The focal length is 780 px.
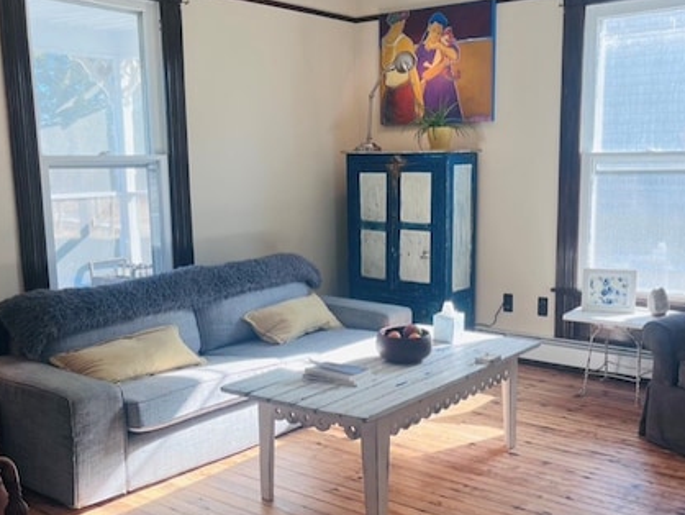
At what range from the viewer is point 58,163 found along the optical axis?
3967 millimetres

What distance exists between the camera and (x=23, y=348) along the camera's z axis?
3.47 meters

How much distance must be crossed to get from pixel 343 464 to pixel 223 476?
542 millimetres

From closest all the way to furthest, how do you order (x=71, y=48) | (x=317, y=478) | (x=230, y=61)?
(x=317, y=478) → (x=71, y=48) → (x=230, y=61)

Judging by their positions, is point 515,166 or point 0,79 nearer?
point 0,79

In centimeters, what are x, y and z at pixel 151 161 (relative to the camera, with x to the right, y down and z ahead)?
(-106, -53, 441)

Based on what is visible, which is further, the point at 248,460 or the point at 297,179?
the point at 297,179

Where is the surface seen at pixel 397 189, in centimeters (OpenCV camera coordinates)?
(36, -44, 508)

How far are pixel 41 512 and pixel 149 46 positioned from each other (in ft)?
8.27

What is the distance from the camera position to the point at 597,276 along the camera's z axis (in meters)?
4.57

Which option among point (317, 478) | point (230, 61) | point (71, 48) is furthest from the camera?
point (230, 61)

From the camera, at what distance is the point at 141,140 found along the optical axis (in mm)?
4417

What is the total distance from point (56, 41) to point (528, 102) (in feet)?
9.11

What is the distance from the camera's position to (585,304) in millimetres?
4601

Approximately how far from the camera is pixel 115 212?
14.1ft

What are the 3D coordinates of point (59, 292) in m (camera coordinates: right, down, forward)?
(-1.32, 0.17, 3.66)

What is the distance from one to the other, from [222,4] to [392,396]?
112 inches

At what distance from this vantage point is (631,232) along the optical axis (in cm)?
465

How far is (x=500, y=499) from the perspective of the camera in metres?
3.15

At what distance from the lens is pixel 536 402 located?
14.4ft

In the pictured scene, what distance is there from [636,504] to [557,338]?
1963 millimetres

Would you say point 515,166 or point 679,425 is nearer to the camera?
point 679,425

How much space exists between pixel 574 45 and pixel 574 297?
1.53 m
